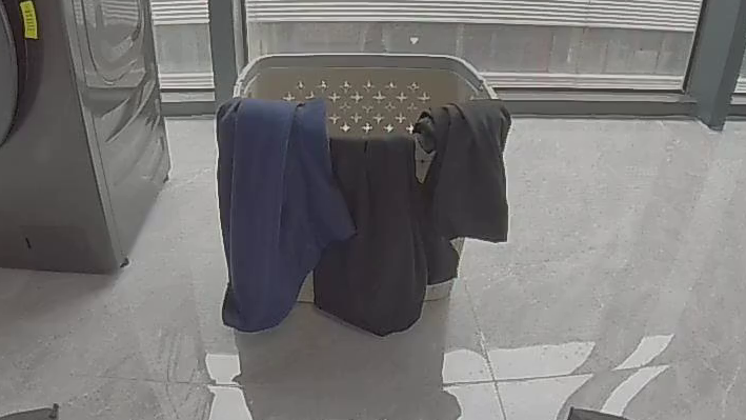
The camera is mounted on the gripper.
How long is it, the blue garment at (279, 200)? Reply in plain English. Roughly 29.6 centimetres.
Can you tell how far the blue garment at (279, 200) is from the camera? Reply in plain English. Roughly 71.0 centimetres from the viewpoint.
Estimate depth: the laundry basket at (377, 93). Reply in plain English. 97.2 centimetres.
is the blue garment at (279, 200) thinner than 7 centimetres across no
